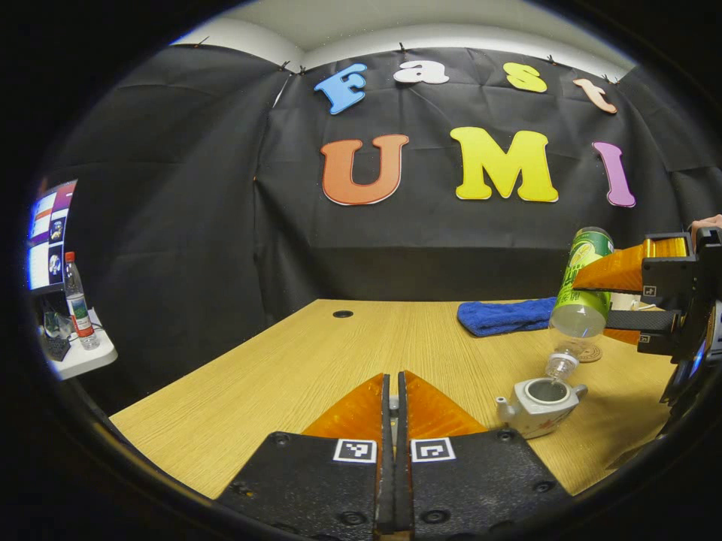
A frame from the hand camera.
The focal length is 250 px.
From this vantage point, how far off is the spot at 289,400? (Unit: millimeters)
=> 244
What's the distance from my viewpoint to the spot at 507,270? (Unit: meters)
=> 0.607
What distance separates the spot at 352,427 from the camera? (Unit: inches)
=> 3.3
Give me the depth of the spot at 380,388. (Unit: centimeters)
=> 12.5
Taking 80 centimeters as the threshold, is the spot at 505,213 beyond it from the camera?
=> no
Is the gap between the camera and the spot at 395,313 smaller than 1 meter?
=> yes
